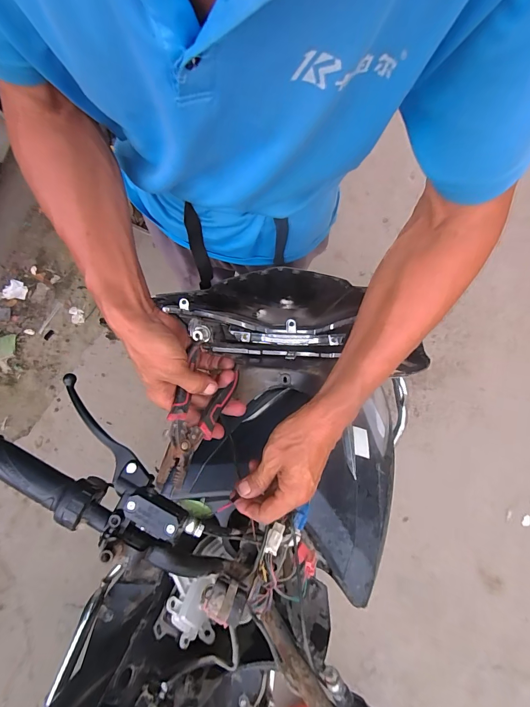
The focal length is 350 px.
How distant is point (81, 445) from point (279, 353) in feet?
3.588

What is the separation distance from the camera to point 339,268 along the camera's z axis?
1531mm

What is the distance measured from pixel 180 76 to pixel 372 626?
1827 mm

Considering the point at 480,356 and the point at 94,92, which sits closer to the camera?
the point at 94,92

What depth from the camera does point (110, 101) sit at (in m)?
0.270

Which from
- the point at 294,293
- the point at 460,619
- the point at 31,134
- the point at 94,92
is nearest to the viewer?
the point at 94,92

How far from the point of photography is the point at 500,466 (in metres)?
1.497

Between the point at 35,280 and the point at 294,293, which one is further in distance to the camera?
the point at 35,280

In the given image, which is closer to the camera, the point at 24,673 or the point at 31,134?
the point at 31,134

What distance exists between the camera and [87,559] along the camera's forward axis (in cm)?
124.9

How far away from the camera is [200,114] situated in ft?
0.793

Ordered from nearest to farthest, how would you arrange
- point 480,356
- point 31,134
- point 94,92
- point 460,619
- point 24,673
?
point 94,92
point 31,134
point 24,673
point 460,619
point 480,356

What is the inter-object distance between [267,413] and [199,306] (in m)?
0.216

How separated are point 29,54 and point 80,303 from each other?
1357 millimetres

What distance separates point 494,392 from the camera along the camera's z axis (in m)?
1.563

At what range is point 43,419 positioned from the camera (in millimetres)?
1360

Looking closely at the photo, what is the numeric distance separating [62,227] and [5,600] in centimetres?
156.1

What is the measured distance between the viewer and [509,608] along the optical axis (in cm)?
138.9

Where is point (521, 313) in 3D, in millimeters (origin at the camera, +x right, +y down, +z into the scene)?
(1107, -184, 1620)

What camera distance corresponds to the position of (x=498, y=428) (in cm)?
153.7

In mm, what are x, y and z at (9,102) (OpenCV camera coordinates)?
(-246, -241, 304)

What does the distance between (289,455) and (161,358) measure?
0.555 feet

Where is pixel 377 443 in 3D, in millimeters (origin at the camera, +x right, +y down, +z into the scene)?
(191, 154, 636)
